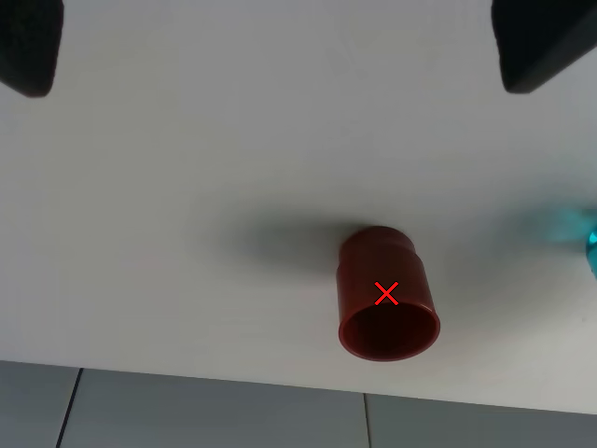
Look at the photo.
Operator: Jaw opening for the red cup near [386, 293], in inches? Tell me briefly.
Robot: roughly 2.7 in
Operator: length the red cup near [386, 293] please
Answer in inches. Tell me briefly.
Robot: Approximately 4.1 in.
